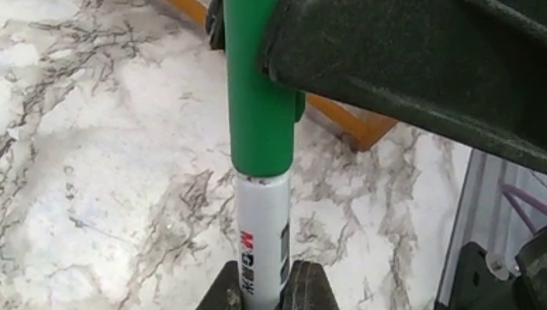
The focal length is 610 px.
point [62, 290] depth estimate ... 0.324 metres
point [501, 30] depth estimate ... 0.115 metres
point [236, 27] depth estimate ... 0.092 metres
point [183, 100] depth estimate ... 0.462 metres
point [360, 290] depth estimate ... 0.445 metres
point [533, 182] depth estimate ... 0.701 metres
